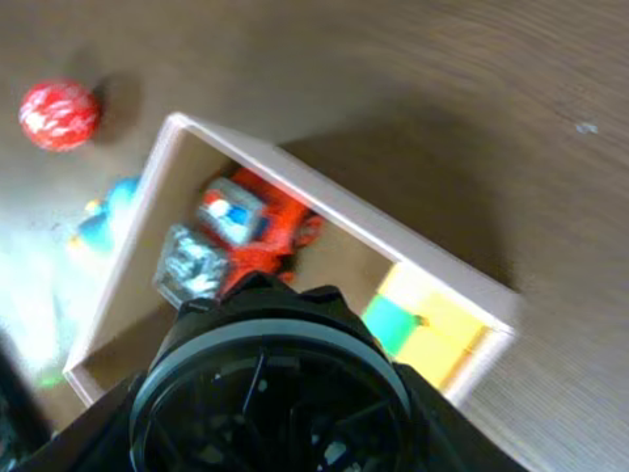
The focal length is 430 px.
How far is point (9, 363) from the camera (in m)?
0.520
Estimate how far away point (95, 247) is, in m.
0.360
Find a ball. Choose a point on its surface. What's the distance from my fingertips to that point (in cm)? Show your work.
Where the fingertips would meet: pixel (257, 390), depth ≈ 9.5 cm
Ball: pixel (59, 109), depth ≈ 38.3 cm
Forward = object depth - fingertip depth = 38.3 - 9.5 = 28.8 cm
Right of the fingertips ≈ -18.0 cm
Down from the fingertips ≈ -14.8 cm
Straight-line distance = √(forward² + right² + down²) = √(28.8² + (-18.0)² + (-14.8)²) = 37.0 cm
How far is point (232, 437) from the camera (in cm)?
7.7
